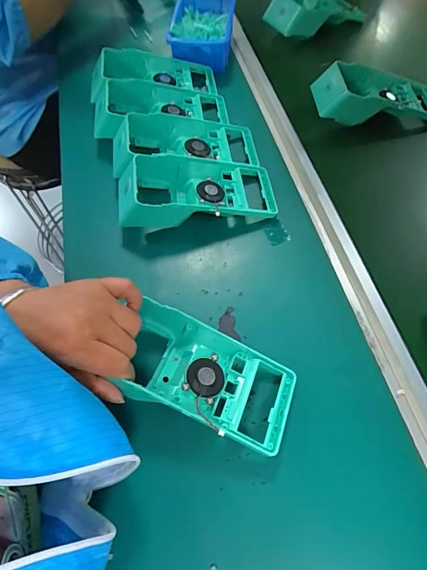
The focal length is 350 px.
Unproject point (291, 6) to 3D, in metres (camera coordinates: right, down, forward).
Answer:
(0.133, -0.473, 0.590)

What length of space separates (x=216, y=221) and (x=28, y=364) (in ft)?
0.906

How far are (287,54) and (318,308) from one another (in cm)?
60.5

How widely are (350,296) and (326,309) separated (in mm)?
31

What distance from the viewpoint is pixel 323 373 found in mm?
339

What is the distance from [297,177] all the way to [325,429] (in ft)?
1.042

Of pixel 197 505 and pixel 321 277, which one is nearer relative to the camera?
pixel 197 505

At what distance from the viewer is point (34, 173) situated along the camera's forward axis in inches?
33.63

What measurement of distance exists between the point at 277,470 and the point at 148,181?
1.151 feet

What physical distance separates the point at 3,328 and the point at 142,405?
0.136 metres

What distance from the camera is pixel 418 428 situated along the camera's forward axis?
0.317 metres

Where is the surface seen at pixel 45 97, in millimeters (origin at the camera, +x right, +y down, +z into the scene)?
(-343, -382, 708)

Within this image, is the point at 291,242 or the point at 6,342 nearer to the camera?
the point at 6,342

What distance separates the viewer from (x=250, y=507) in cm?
28.9

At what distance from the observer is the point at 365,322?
0.365 metres

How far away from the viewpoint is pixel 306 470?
302 mm

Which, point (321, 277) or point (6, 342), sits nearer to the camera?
point (6, 342)

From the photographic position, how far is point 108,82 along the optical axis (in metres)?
0.474

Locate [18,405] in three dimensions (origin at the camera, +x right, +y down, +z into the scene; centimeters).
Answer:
(-12.1, 7.5, 21.5)

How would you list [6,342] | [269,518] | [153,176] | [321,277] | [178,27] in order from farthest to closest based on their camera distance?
[178,27]
[153,176]
[321,277]
[269,518]
[6,342]

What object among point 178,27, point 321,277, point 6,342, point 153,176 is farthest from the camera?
point 178,27

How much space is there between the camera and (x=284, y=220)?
0.430 m

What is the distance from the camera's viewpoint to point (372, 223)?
66.1 centimetres
